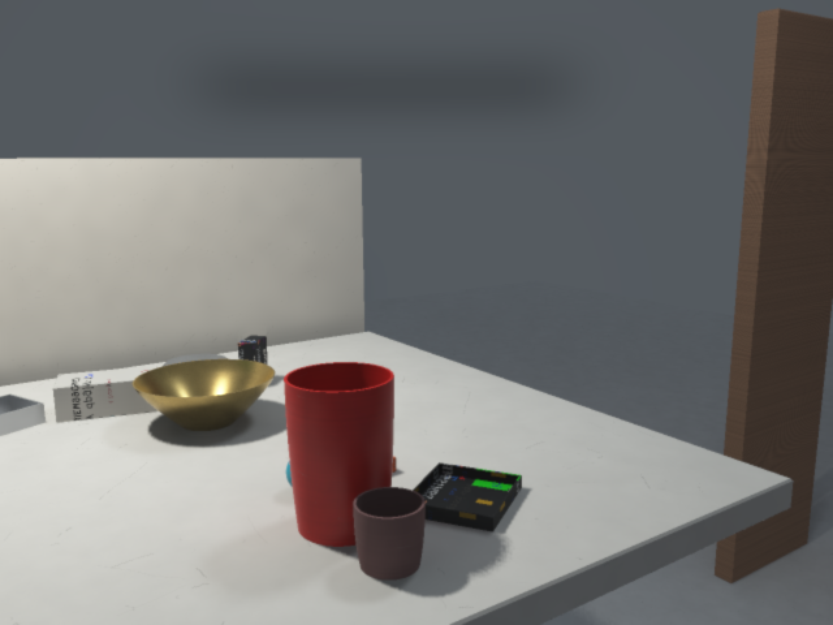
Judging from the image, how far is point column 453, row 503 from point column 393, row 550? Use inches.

5.1

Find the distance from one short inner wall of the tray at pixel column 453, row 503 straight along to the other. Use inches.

3.3

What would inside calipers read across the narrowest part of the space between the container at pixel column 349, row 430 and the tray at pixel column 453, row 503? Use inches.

0.4

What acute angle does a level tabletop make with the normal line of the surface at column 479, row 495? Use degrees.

90

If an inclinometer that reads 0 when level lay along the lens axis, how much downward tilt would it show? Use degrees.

11

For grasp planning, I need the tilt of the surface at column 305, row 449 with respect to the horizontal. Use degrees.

88

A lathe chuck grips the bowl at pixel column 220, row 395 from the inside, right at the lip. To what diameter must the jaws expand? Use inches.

5.8

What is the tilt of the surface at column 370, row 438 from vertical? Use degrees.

2

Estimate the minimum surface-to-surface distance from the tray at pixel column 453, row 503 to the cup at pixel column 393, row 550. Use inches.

1.9

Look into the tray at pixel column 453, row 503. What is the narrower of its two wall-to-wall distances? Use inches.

2.9

